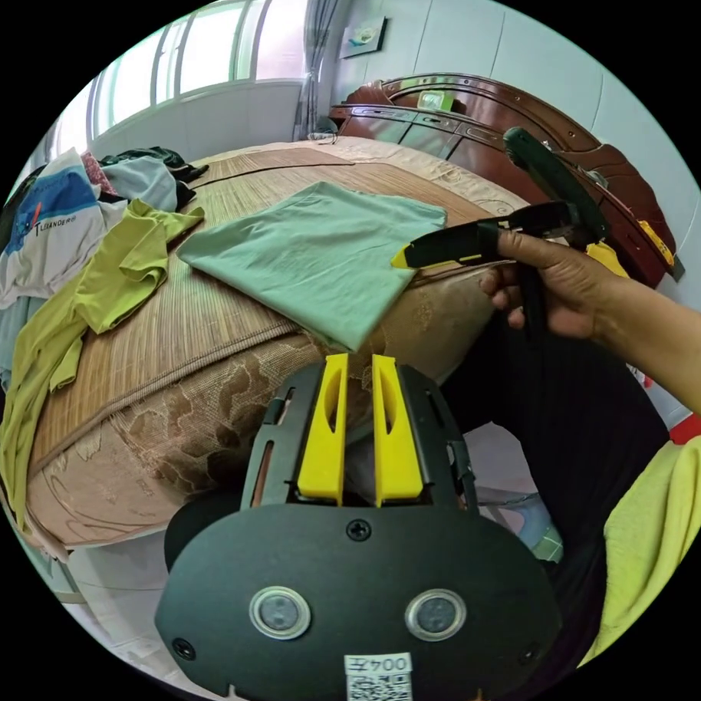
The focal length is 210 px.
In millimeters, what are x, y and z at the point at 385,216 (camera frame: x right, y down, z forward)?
(108, -435, 621)

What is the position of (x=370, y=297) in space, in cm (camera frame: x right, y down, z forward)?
(3.7, -10.1, 40.6)

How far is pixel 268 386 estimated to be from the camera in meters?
0.342

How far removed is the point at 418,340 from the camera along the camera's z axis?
1.543 ft

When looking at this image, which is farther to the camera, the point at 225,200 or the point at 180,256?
the point at 225,200

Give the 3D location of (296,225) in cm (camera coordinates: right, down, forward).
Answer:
(-14.9, -34.2, 52.6)

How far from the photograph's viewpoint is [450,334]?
20.77 inches

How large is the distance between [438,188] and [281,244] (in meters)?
1.281

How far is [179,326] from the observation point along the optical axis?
1.134ft

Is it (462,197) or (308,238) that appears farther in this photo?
(462,197)

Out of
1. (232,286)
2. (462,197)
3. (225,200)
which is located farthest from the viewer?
(462,197)

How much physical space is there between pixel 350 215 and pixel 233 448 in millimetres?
684

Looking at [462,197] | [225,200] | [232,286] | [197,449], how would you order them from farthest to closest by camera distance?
[462,197] → [225,200] → [232,286] → [197,449]

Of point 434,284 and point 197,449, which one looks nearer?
point 197,449

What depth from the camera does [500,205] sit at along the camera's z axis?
0.994 meters

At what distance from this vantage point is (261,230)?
49.7 centimetres

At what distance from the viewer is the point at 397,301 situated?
439mm

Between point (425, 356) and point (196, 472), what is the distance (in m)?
0.577

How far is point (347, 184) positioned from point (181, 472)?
1250mm

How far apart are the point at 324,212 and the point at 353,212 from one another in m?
0.094

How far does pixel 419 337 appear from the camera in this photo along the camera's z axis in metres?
0.469

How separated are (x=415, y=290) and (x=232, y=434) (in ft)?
1.549

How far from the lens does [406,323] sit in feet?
1.461
